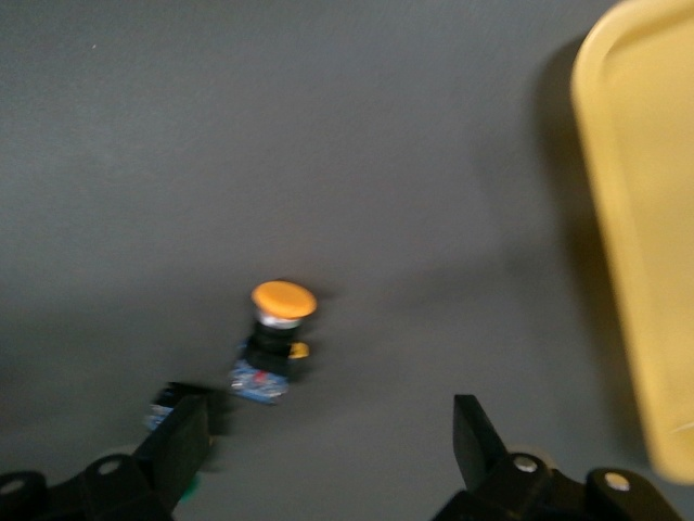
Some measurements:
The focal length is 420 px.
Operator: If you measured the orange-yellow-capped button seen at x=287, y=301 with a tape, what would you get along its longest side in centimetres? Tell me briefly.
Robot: I make the orange-yellow-capped button seen at x=287, y=301 about 4.2 centimetres.
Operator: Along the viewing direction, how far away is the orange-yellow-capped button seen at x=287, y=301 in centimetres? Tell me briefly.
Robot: Depth: 27.4 centimetres.
